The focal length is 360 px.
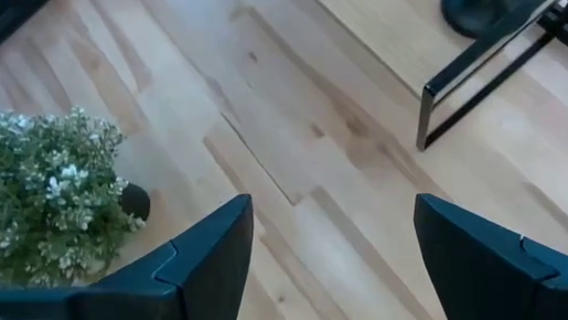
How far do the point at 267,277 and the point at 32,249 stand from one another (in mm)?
233

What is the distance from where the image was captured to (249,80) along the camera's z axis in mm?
499

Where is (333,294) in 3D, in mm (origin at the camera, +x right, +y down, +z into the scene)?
(56, 151, 403)

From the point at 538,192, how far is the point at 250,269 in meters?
0.333

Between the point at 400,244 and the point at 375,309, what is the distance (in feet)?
0.248

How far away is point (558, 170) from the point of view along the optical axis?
35.9 centimetres

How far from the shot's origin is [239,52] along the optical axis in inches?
20.23

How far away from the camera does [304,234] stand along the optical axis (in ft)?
1.405

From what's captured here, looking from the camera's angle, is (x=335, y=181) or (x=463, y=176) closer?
(x=463, y=176)

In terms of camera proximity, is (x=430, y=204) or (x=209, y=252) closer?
(x=209, y=252)

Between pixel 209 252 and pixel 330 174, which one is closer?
pixel 209 252

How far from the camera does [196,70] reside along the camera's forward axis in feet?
1.737

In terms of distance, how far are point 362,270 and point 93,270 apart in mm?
279

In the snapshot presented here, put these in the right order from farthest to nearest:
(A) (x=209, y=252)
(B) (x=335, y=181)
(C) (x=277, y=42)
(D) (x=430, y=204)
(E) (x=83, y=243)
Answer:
1. (C) (x=277, y=42)
2. (B) (x=335, y=181)
3. (E) (x=83, y=243)
4. (D) (x=430, y=204)
5. (A) (x=209, y=252)

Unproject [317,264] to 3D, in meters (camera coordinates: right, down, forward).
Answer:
(0.039, 0.121, 0.416)

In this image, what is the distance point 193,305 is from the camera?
6.3 cm

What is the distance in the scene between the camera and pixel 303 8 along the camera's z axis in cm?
49.8

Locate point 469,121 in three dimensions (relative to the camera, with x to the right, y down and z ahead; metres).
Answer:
(0.213, -0.044, 0.398)

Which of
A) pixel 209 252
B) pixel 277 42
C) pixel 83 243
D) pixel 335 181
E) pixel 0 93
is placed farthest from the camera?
pixel 0 93

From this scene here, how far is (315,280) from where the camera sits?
41.2 centimetres

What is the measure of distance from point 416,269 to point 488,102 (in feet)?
0.681

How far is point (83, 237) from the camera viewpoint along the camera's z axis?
0.348m
